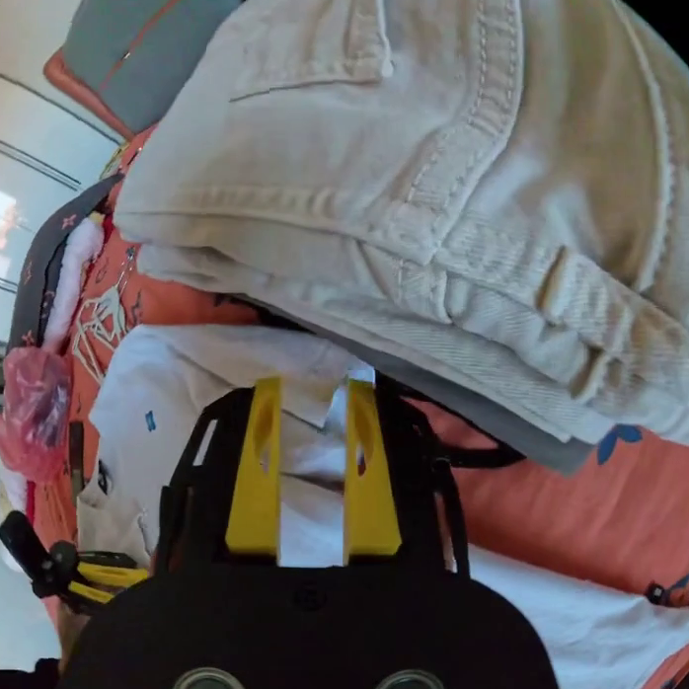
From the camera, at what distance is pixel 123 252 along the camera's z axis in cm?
46.1

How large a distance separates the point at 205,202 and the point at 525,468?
234 mm

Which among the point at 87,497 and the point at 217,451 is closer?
the point at 217,451

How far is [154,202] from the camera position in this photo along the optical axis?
119 millimetres

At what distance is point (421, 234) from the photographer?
63mm

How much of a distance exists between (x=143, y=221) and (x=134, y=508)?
13.38 inches

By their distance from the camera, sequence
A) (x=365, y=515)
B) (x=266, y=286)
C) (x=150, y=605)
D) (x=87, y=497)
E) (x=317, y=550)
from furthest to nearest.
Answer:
(x=87, y=497) > (x=317, y=550) > (x=266, y=286) > (x=365, y=515) > (x=150, y=605)

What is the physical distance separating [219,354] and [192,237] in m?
0.153

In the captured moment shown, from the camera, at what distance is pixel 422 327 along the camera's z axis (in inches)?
3.62

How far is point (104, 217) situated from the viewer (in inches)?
21.81

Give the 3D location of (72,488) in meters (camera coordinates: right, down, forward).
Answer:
(-0.580, 0.297, 0.352)

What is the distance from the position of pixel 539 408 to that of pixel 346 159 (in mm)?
93

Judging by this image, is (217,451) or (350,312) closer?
(217,451)

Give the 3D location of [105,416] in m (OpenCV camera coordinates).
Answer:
(-0.342, 0.095, 0.292)

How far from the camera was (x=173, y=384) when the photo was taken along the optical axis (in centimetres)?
26.1

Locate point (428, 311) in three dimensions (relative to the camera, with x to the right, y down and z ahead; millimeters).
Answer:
(24, -9, 76)

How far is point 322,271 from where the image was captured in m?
0.090

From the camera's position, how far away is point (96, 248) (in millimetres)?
546

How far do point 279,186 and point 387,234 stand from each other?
43 mm

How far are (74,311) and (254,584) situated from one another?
909 millimetres

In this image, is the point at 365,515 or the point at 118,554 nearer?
the point at 365,515

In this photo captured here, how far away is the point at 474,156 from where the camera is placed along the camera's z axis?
0.182 feet

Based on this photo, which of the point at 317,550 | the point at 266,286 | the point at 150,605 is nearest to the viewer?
the point at 150,605
